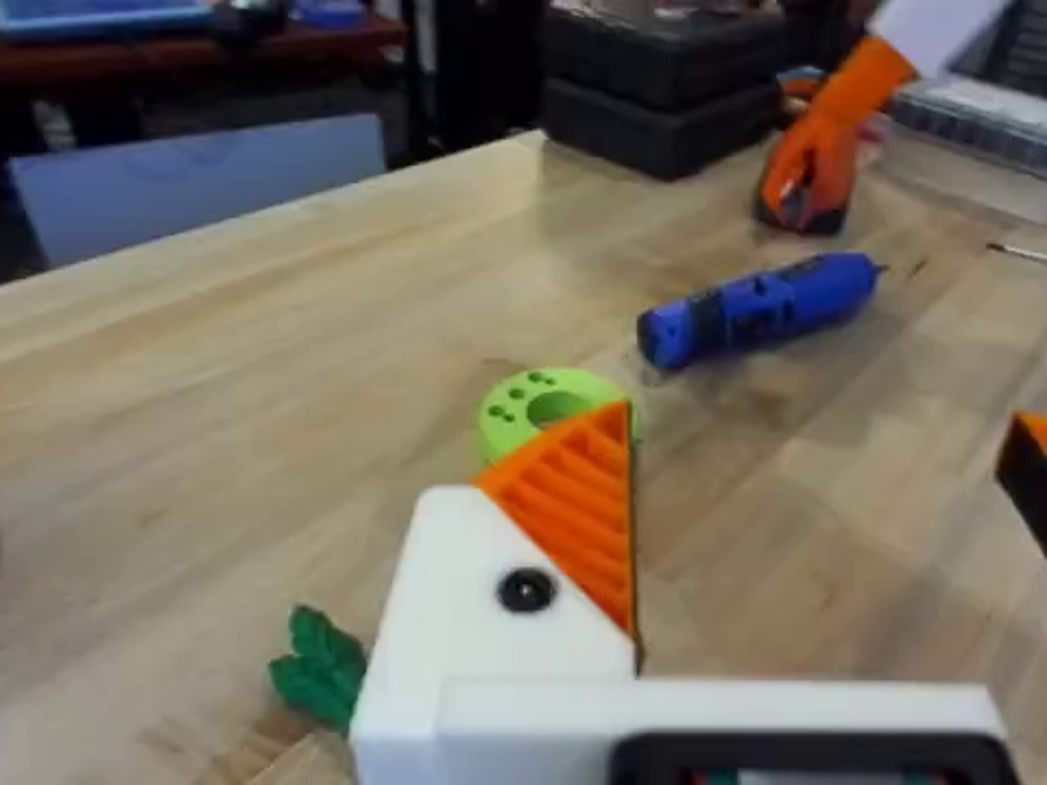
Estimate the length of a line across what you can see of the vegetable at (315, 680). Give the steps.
Real span ≈ 3.2 cm
Opposite edges: (303, 711), (338, 629)
Span in the image = √((338 − 303)² + (711 − 629)²) = 89 px
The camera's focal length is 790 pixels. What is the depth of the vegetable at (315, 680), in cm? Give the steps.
Depth = focal length × real span / span in the image = 790 × 3.2 / 89 = 28.4 cm
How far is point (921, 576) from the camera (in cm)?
39.8
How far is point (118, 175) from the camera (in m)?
1.361
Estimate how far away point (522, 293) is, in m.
0.573
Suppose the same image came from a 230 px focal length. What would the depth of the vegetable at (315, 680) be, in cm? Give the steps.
Depth = focal length × real span / span in the image = 230 × 3.2 / 89 = 8.3 cm
